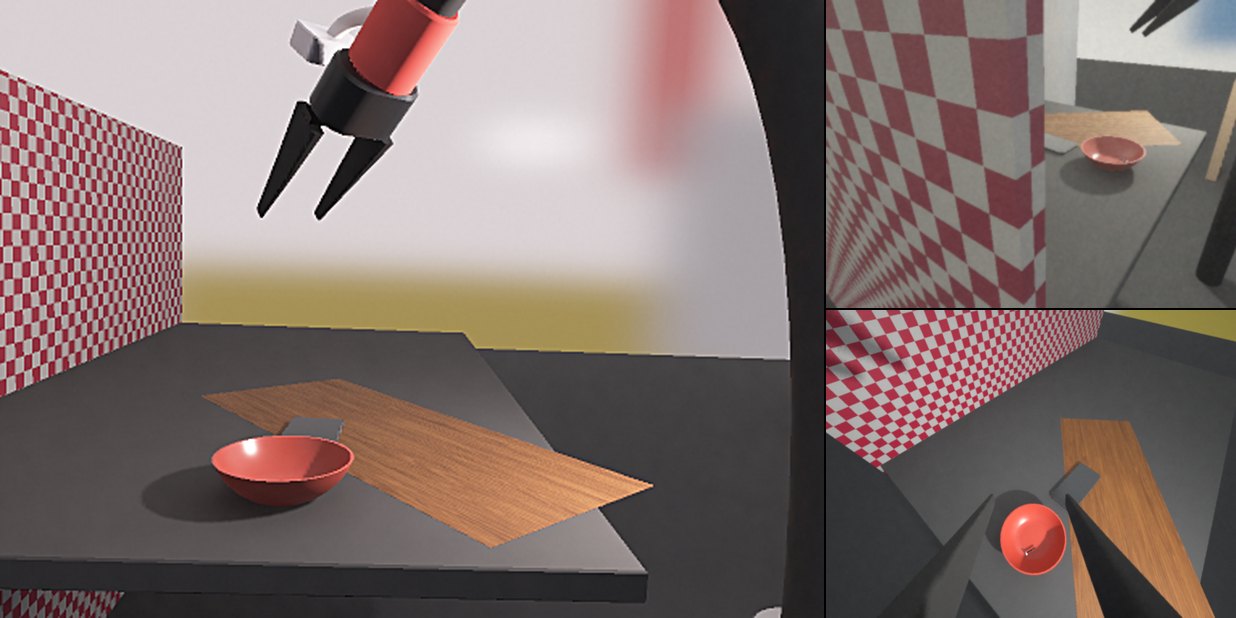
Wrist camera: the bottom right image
Straight-line distance, gripper fingertips to the phone?
A: 68.4 centimeters
B: 35.9 centimeters

B

